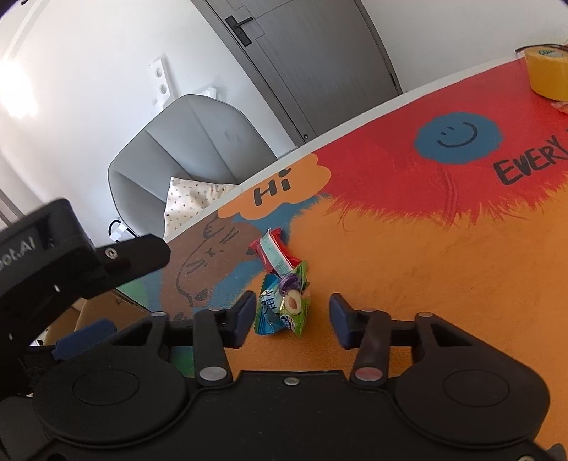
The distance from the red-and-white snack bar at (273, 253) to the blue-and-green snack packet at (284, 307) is 61 millimetres.
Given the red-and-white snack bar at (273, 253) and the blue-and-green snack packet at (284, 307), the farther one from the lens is the red-and-white snack bar.
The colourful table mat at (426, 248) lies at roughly 162 millimetres from the camera.
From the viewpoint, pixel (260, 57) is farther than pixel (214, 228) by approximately 1003 millimetres.
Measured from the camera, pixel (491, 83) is 226 millimetres away.
